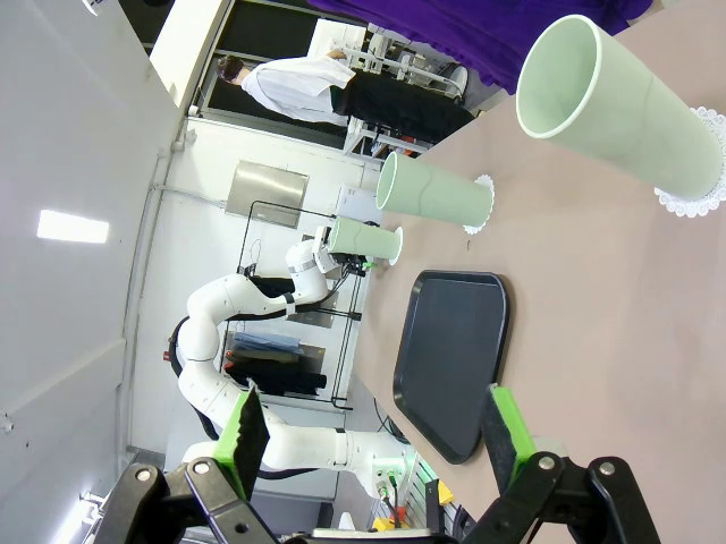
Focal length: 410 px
Prompt: What distance separates the spot at pixel 51,104 from the camera, in metres? Just the number.
Response: 1.89

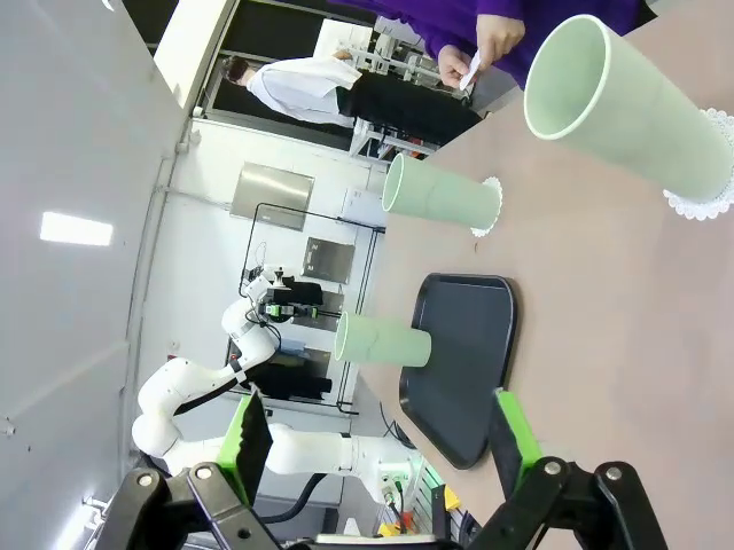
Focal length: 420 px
Prompt: What distance separates the spot at pixel 497,78 from the camera, in metres? Just the number.
Response: 2.54

